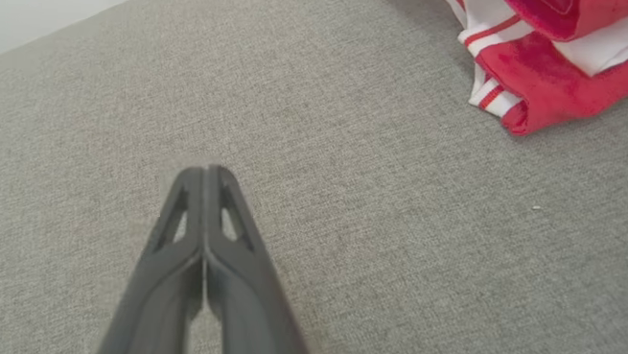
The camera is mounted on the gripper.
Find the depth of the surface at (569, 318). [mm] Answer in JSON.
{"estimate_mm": 158}
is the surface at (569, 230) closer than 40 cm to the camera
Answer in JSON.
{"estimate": true}
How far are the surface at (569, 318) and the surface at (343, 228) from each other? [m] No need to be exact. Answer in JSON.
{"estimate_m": 0.07}
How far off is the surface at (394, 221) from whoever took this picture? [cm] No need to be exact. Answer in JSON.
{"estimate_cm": 18}
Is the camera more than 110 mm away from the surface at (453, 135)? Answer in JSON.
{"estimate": true}
